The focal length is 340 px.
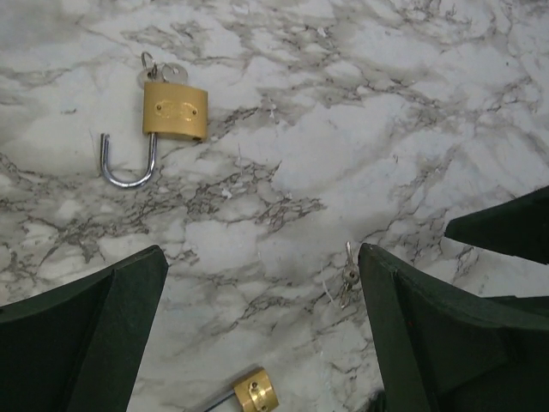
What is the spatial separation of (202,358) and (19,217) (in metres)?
0.155

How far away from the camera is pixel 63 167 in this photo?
0.233 m

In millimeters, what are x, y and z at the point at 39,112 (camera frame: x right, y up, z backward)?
(-168, 69, -234)

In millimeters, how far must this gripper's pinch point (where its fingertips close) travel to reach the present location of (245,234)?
125

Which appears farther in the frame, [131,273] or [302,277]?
[302,277]

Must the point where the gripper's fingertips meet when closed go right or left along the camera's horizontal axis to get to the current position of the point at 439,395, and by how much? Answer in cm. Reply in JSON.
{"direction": "right", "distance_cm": 4.5}

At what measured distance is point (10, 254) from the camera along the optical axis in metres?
0.212

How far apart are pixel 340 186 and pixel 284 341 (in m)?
0.146

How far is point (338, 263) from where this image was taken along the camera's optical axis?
0.981ft

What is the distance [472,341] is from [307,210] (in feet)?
0.771

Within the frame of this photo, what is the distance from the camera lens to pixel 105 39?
0.859ft

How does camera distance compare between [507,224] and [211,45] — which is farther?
[211,45]

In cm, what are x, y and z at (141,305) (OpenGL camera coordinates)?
(-5.0, -3.4, -12.2)

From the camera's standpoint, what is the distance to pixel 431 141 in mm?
375

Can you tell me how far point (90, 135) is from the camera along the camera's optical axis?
24.4cm

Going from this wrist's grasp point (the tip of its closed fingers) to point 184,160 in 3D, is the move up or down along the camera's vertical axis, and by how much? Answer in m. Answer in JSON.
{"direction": "up", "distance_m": 0.058}

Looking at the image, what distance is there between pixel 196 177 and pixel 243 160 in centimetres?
4.3

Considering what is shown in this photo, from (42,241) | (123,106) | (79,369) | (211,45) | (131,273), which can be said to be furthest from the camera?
(211,45)

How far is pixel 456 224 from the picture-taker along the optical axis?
24.8 cm

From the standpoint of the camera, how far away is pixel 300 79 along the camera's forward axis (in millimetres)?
325

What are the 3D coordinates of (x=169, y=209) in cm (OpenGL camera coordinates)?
(-8.2, 0.1, -25.4)

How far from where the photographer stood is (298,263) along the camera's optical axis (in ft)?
0.936

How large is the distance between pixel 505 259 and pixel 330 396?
0.262 m

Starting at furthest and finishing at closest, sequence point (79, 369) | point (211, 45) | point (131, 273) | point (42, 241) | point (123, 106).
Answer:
point (211, 45)
point (123, 106)
point (42, 241)
point (131, 273)
point (79, 369)

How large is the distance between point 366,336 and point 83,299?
26.1 centimetres

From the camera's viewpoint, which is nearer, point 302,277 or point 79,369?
point 79,369

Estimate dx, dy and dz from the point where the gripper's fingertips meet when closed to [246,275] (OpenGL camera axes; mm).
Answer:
(-17, -33, -117)
